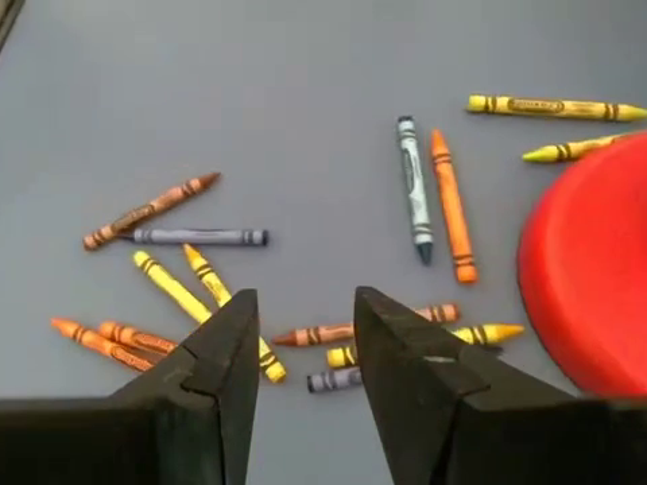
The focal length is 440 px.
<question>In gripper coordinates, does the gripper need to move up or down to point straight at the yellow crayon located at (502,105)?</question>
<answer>In gripper coordinates, pointing straight at the yellow crayon located at (502,105) requires the gripper to move up.</answer>
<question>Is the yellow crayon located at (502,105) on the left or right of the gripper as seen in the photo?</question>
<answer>Relative to the gripper, the yellow crayon located at (502,105) is on the right.</answer>
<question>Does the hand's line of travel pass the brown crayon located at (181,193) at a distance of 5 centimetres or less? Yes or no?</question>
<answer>No.</answer>
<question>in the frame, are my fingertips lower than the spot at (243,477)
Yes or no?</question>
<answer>No.</answer>
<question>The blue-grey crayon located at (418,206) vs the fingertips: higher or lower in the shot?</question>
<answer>In the shot, the blue-grey crayon located at (418,206) appears higher than the fingertips.</answer>
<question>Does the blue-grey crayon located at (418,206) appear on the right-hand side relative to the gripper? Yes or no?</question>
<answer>Yes.</answer>
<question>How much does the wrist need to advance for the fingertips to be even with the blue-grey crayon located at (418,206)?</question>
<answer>Measured along the approach axis, the fingertips are short of the blue-grey crayon located at (418,206) by 12.9 centimetres.</answer>
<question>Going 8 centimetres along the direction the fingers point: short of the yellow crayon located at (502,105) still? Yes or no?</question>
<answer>Yes.</answer>
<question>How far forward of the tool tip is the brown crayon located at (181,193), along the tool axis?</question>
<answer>Counting only the direction the gripper points, the brown crayon located at (181,193) is ahead of the jaw tips by 16.1 centimetres.</answer>
